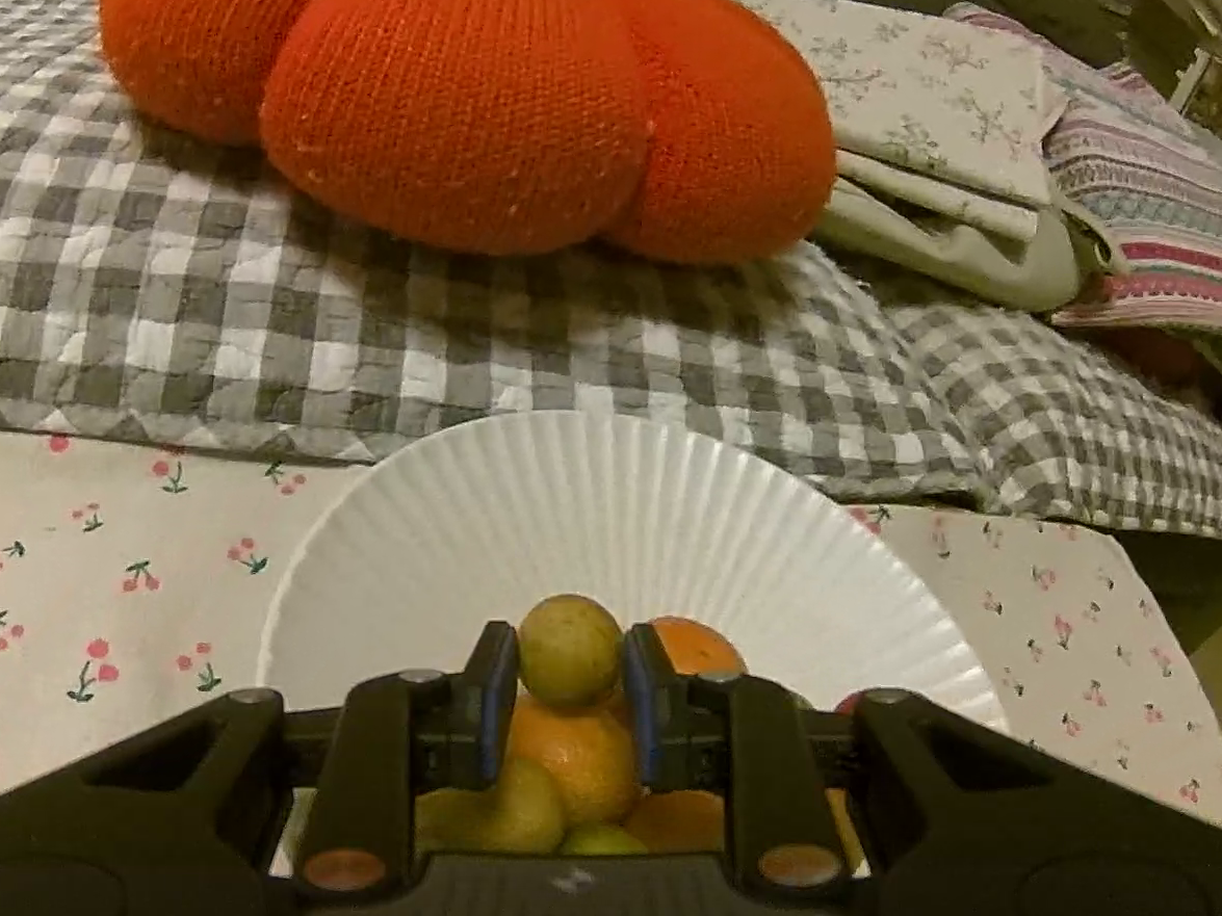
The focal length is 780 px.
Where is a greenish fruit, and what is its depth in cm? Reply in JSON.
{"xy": [569, 650], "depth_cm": 15.1}
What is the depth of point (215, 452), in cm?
23.6
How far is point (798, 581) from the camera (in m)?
0.251
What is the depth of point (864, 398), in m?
0.342
